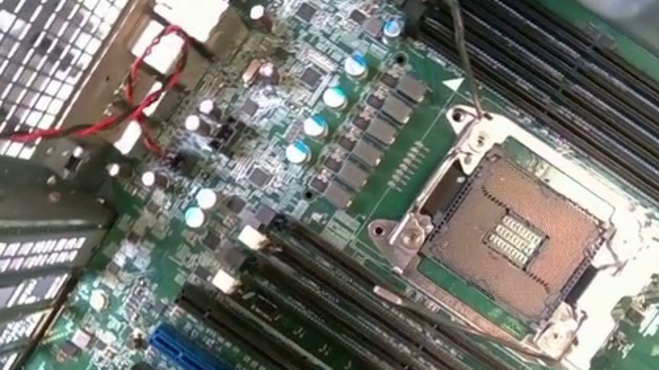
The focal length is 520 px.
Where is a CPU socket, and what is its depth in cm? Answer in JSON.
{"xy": [516, 235], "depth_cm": 20.9}
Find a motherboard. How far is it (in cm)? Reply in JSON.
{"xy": [324, 121], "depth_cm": 20.9}
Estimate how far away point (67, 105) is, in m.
0.182
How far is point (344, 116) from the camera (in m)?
0.212
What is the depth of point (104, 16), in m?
0.172
